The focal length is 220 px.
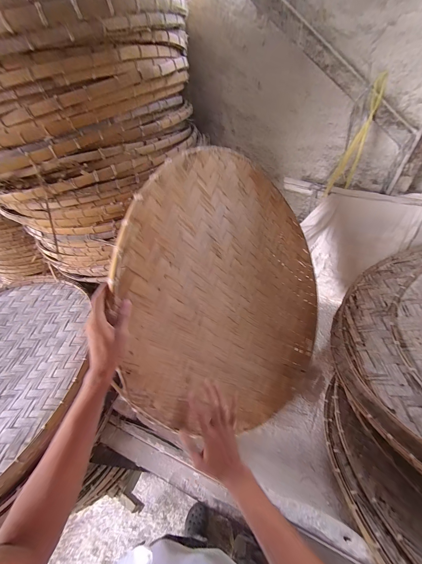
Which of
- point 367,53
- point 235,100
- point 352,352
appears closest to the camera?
point 352,352

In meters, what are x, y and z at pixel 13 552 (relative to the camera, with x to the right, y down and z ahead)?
(-0.240, 0.328, 0.269)

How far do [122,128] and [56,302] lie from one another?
596mm

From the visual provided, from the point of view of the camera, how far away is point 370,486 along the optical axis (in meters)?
0.497

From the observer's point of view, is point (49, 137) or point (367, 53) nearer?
point (49, 137)

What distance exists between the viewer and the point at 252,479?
15.72 inches

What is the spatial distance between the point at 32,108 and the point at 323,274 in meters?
1.038

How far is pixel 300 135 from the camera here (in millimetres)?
908

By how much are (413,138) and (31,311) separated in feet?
4.638

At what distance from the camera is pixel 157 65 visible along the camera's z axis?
527 millimetres

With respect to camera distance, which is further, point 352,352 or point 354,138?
point 354,138

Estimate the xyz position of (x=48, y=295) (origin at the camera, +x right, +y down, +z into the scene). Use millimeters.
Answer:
(-589, 47, 801)

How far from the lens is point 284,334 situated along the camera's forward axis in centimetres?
75.0

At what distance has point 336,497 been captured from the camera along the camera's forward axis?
52.8 cm

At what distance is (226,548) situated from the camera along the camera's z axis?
95.8 centimetres

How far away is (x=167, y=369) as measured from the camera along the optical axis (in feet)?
1.540

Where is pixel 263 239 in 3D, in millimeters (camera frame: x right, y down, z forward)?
(167, -137, 706)

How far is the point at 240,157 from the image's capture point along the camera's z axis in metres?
0.627

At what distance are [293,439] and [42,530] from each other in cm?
57.3

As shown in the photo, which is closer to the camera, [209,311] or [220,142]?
[209,311]

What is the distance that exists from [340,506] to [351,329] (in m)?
0.431

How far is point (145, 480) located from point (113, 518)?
7.02 inches

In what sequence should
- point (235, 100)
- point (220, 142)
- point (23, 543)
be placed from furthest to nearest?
point (220, 142) > point (235, 100) > point (23, 543)
